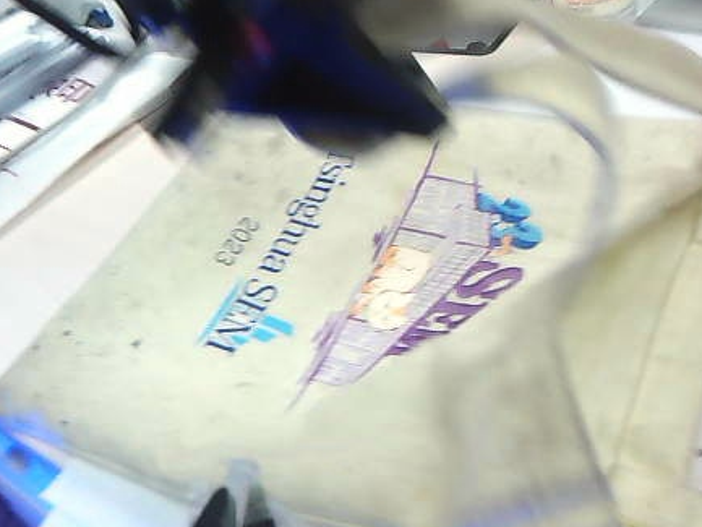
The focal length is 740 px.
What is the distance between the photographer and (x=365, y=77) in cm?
23.6

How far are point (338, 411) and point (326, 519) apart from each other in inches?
2.31

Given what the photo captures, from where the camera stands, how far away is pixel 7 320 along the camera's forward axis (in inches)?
20.55

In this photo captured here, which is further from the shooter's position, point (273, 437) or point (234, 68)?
point (273, 437)

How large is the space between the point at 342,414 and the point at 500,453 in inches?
3.21

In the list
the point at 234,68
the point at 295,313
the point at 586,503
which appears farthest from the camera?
the point at 295,313

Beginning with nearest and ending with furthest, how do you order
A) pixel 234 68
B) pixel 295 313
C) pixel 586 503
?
1. pixel 234 68
2. pixel 586 503
3. pixel 295 313

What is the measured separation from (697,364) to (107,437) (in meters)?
0.310

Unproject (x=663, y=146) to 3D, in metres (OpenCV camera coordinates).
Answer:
(0.183, -0.069, 0.444)

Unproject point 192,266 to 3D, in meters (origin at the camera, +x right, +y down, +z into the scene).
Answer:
(-0.111, 0.002, 0.510)

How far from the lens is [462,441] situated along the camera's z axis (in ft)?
1.186

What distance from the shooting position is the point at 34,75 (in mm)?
724

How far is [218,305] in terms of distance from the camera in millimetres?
473

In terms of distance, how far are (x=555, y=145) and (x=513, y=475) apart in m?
0.221

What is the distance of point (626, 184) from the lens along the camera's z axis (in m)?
0.444

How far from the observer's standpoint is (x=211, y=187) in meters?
0.576

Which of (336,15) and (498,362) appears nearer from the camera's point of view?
(336,15)

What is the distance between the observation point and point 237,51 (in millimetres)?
213

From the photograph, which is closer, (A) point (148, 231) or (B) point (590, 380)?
(B) point (590, 380)

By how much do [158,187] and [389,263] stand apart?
23.8cm

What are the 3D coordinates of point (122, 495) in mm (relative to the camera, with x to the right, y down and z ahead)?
(-121, 122, 395)

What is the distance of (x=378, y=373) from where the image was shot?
40.4 cm

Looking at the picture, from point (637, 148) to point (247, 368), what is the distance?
0.875 ft
